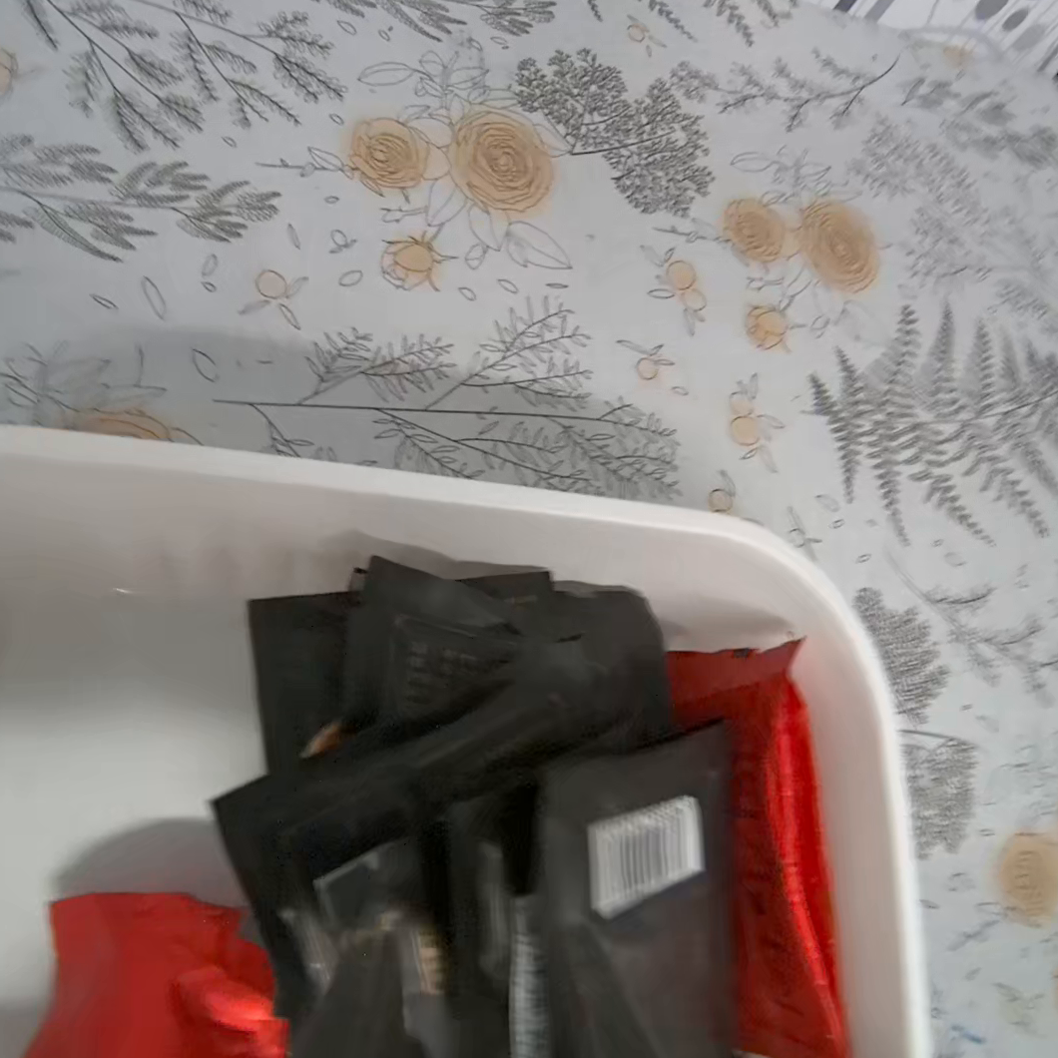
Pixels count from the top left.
the black barcode-labelled sachet at (648, 848) grip opening (m) = 0.02
